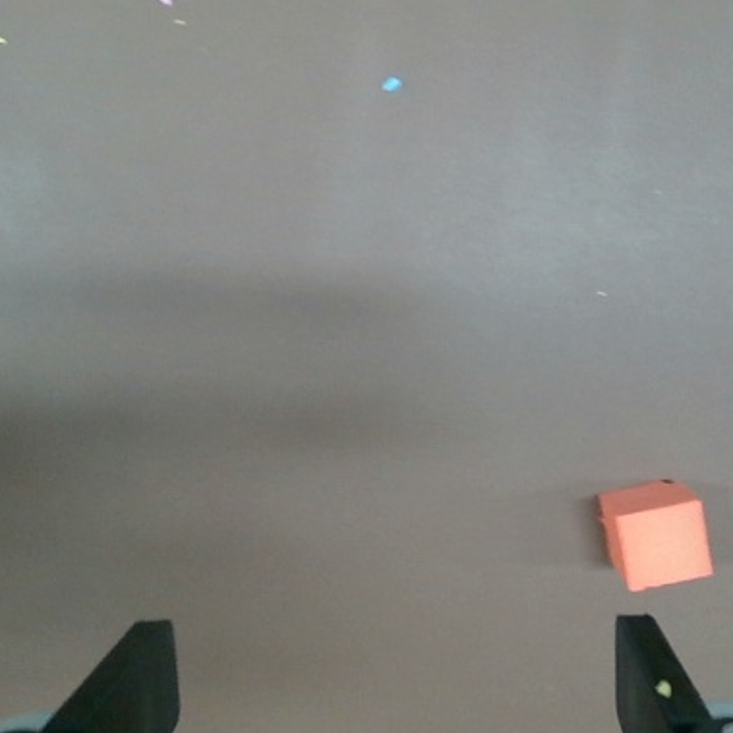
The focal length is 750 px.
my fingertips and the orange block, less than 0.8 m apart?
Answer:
Yes
